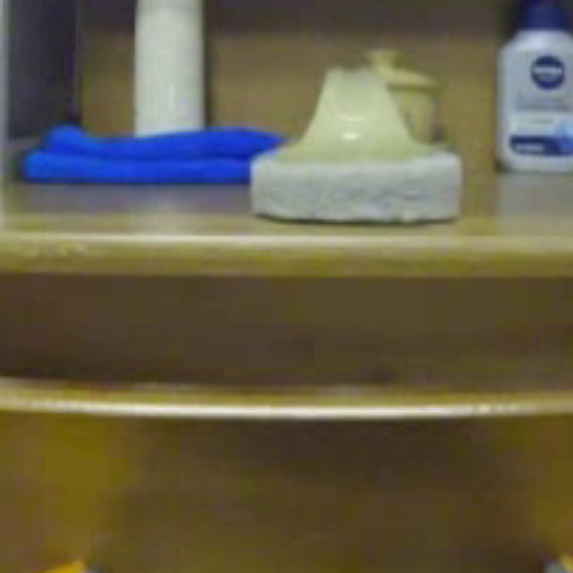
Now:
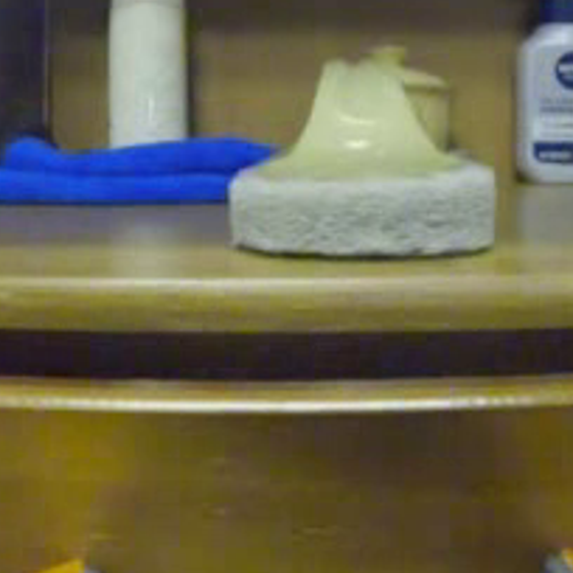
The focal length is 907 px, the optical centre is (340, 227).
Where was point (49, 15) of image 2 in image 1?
[80, 17]
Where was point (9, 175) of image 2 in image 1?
[52, 158]
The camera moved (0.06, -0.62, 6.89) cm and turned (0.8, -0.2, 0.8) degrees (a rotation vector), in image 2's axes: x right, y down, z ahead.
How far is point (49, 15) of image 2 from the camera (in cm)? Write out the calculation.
In image 1: (80, 17)
Lens distortion: too large to triangulate
Estimated depth: about 52.7 cm
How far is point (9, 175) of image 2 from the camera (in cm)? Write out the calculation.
In image 1: (52, 158)
Lens distortion: too large to triangulate
Estimated depth: about 39.2 cm
